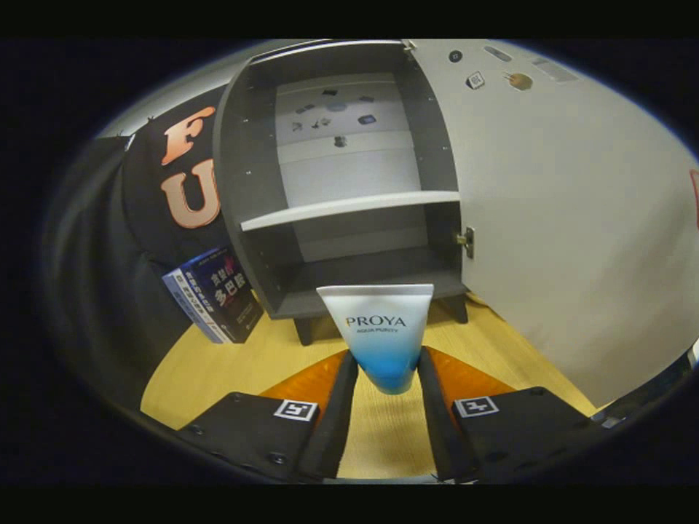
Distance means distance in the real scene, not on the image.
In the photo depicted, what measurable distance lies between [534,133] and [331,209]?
28.5 cm

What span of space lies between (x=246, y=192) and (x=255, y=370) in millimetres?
377

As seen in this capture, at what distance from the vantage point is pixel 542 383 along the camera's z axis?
21.4 centimetres

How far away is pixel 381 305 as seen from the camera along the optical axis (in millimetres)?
96

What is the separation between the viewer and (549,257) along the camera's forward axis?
0.172 m

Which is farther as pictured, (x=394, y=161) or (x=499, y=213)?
(x=394, y=161)

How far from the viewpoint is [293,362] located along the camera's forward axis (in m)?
0.405

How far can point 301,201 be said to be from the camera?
59.4cm

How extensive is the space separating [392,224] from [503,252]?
14.19 inches

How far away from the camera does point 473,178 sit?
27.9 centimetres

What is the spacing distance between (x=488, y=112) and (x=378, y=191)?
15.93 inches

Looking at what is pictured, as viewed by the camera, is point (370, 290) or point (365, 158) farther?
point (365, 158)

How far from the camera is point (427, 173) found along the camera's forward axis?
1.542 ft

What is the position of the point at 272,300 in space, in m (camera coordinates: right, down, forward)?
(-0.135, 0.074, 0.395)

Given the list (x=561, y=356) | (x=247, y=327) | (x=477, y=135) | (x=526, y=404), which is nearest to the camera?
(x=526, y=404)

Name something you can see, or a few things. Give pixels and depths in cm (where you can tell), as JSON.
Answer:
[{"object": "table", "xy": [263, 360], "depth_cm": 42.2}, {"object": "book", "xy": [216, 295]}, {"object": "cabinet", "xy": [344, 190], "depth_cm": 58.4}]

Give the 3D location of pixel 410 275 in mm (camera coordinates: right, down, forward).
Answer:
(119, 30, 457)

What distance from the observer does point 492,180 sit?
0.776ft
